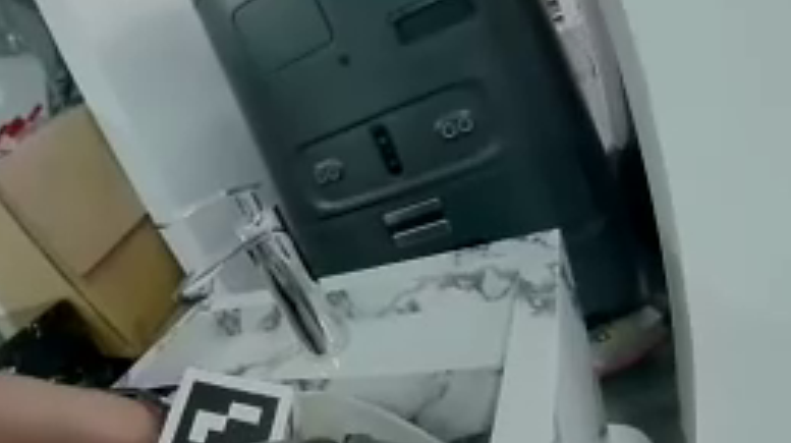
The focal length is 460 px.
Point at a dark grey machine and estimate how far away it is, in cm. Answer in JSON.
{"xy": [374, 16], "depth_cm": 65.6}
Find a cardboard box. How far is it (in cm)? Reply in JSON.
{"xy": [47, 224], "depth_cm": 76.4}
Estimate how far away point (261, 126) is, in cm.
83.6
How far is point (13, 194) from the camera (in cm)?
72.4
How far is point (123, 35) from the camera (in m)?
0.861
